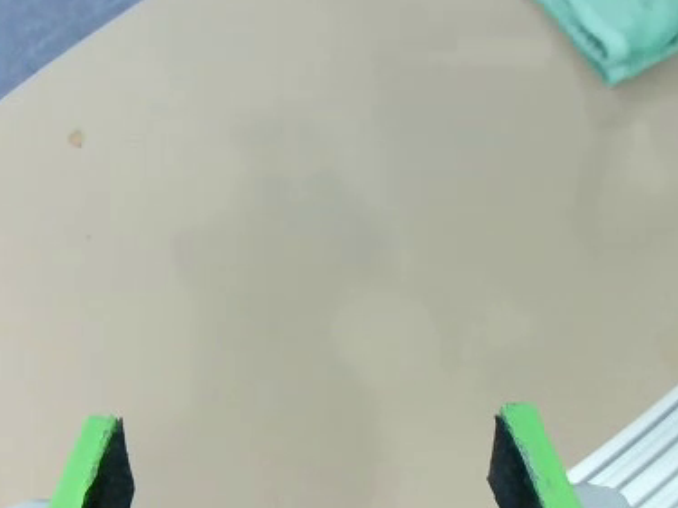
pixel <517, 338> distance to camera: 0.521 meters
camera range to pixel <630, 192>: 0.540 meters
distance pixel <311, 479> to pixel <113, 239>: 0.277 meters
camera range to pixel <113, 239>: 0.574 meters
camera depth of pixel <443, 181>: 0.557 meters
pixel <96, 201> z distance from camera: 0.584 meters
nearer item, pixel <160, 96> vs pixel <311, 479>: pixel <311, 479>
